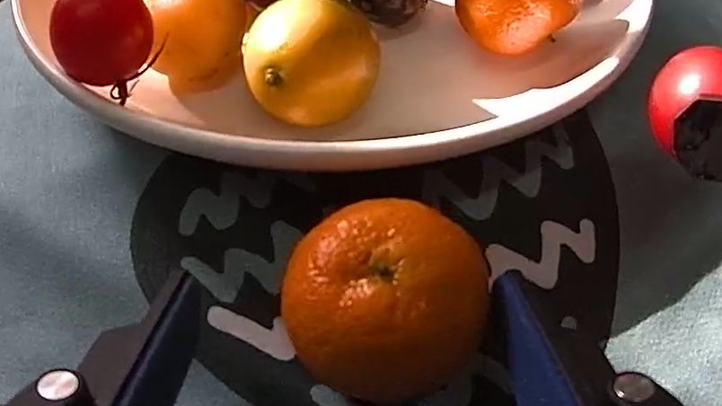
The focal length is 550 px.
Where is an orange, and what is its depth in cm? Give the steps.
Location: (387, 285)
Edges: (281, 301), (488, 301)
Size in pixels = 488 - 281 = 207 px
Physical size ≈ 4.3 cm
Distance from the camera = focal length * physical size / size in pixels = 550 * 4.3 / 207 = 11.4 cm
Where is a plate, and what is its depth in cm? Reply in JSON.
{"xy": [446, 98], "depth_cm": 17.4}
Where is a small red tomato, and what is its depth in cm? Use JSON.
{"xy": [696, 74], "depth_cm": 11.0}
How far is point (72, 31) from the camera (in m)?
0.134
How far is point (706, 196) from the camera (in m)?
0.157
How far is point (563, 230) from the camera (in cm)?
15.2
